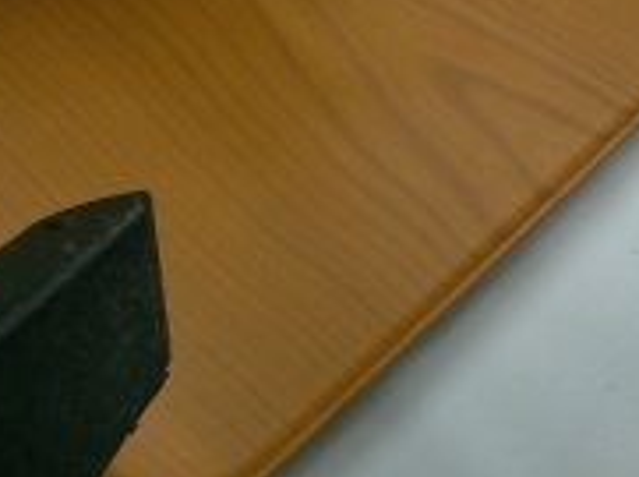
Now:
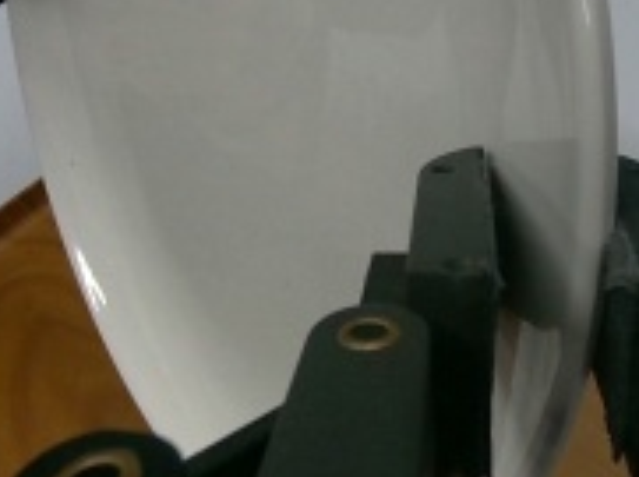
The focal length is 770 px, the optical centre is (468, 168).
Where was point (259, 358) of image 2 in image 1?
out of view
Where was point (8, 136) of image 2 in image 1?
out of view
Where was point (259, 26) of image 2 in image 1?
out of view
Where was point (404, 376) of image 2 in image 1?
on the gripper
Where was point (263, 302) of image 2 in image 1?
out of view
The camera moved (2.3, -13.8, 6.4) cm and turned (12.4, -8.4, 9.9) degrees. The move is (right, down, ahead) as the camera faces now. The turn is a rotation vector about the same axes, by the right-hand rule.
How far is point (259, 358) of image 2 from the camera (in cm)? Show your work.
In image 1: out of view, so can't triangulate
Depth by eye ≈ 18.3 cm
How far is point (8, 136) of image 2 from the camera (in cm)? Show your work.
In image 1: out of view, so can't triangulate
Depth by eye ≈ 42.8 cm
